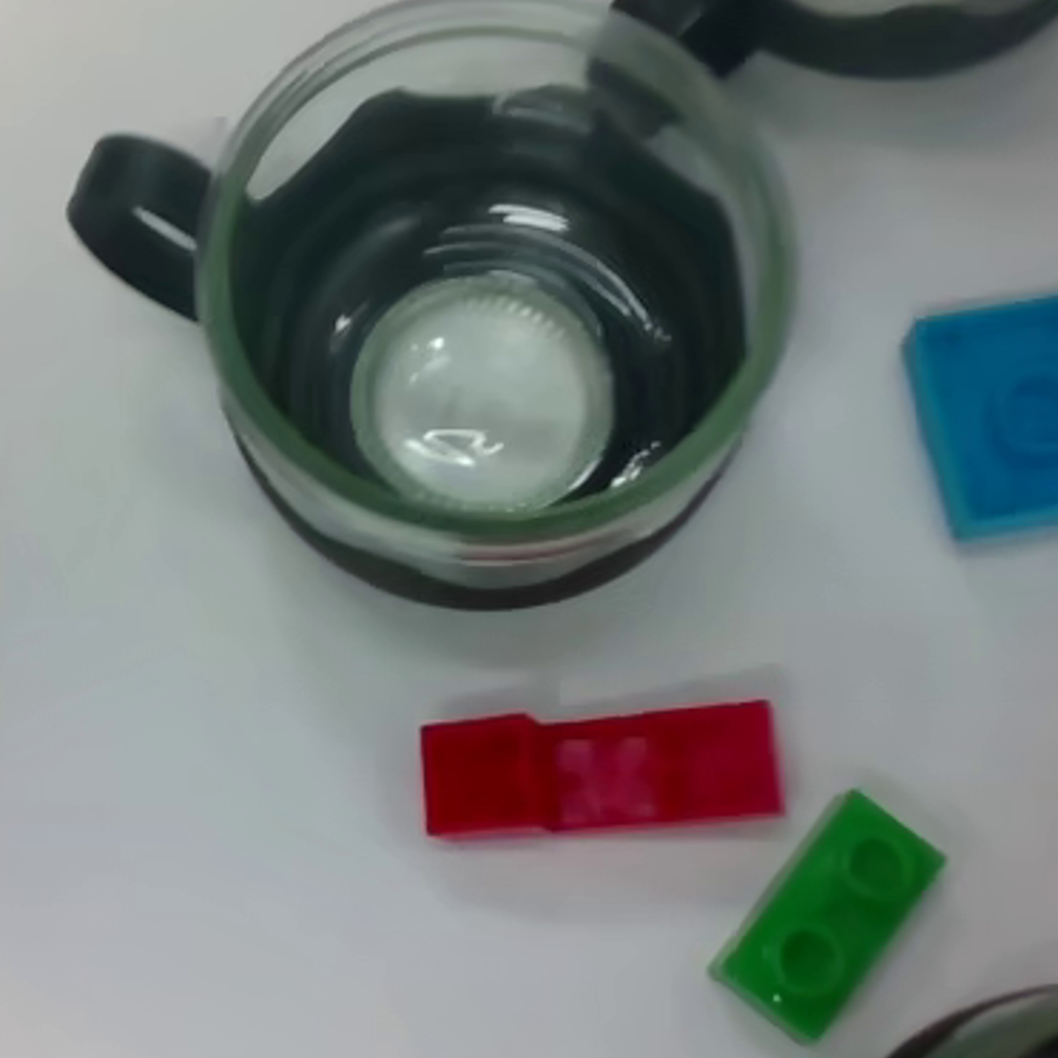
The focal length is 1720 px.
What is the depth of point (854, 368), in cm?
26.7
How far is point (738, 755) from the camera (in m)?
0.243
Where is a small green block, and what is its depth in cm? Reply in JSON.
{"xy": [846, 891], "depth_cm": 23.9}
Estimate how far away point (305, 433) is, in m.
0.258
